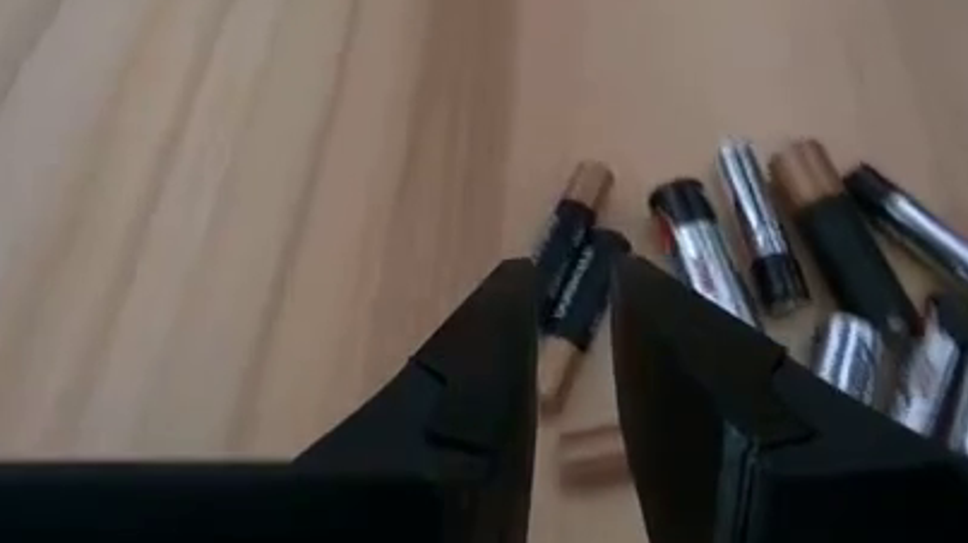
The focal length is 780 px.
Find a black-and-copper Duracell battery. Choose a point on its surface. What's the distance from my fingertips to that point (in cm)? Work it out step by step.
Where the fingertips would meet: pixel (560, 296), depth ≈ 11.0 cm
Black-and-copper Duracell battery: pixel (832, 227), depth ≈ 17.6 cm
Ahead = object depth - fingertip depth = 17.6 - 11.0 = 6.6 cm
Right of the fingertips ≈ 6.8 cm
Down from the fingertips ≈ -0.4 cm
Total distance = sqrt(ahead^2 + right^2 + down^2) = sqrt(6.6^2 + 6.8^2 + (-0.4)^2) = 9.5 cm
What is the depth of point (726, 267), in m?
0.171
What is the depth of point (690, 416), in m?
0.072
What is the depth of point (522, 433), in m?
0.078
